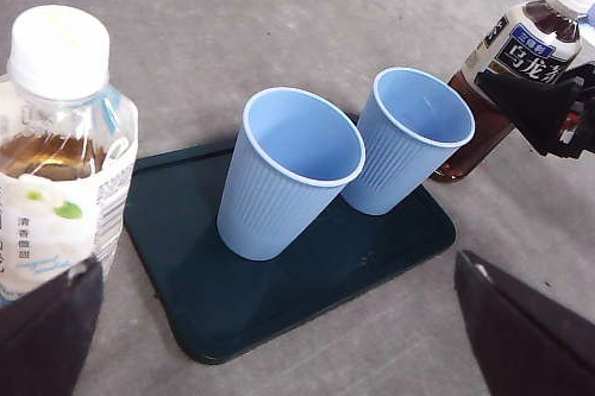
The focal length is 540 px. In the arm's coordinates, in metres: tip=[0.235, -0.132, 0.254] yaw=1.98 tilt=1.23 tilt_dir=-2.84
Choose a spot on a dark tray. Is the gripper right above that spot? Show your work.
Dark tray: at (227, 302)
Spot straight below the gripper: below the image
Error right in the image ~ 0.026 m
Error up in the image ~ 0.130 m
Image right, in the arm's axes = (cos(yaw), sin(yaw)) = (cos(1.98), sin(1.98)) = (-0.398, 0.917)
Image up, in the arm's axes = (-sin(yaw), cos(yaw)) = (-0.917, -0.398)
Move = error right * image right + error up * image up = 0.026 * (-0.398, 0.917) + 0.130 * (-0.917, -0.398) = (-0.130, -0.028) m
New position = tip + move = (0.235, -0.132) + (-0.130, -0.028) = (0.105, -0.160) m
Length of the move = sqrt((-0.130)**2 + (-0.028)**2) = 0.133 m
Lined up (within 0.02 m)? 0.133 >= 0.02, so no
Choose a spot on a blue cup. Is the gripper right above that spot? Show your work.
Blue cup: at (299, 150)
Spot straight below the gripper: below the image
Error right in the image ~ 0.056 m
Error up in the image ~ 0.218 m
Image right, in the arm's axes = (cos(yaw), sin(yaw)) = (cos(1.98), sin(1.98)) = (-0.398, 0.917)
Image up, in the arm's axes = (-sin(yaw), cos(yaw)) = (-0.917, -0.398)
Move = error right * image right + error up * image up = 0.056 * (-0.398, 0.917) + 0.218 * (-0.917, -0.398) = (-0.222, -0.035) m
New position = tip + move = (0.235, -0.132) + (-0.222, -0.035) = (0.013, -0.167) m
Length of the move = sqrt((-0.222)**2 + (-0.035)**2) = 0.225 m
Lined up (within 0.02 m)? 0.225 >= 0.02, so no
